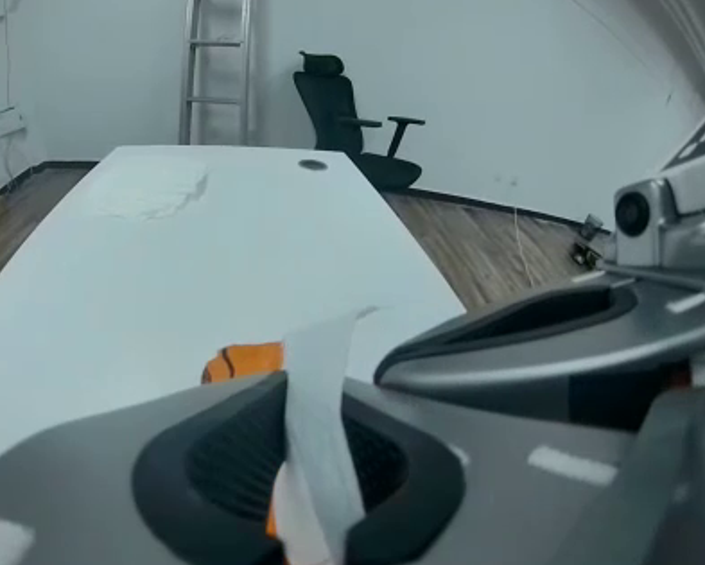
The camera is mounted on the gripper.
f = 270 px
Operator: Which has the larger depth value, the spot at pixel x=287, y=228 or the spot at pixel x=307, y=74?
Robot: spot at pixel x=307, y=74
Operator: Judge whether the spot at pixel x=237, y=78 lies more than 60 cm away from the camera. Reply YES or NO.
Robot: YES
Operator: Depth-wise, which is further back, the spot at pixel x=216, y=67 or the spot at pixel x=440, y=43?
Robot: spot at pixel x=440, y=43
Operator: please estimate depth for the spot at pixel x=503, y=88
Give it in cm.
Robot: 165.7
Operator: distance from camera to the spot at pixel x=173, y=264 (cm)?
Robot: 25.9
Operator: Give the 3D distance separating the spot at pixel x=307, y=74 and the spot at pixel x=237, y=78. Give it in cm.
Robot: 48.4
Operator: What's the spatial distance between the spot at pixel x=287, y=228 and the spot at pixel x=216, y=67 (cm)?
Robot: 163.5
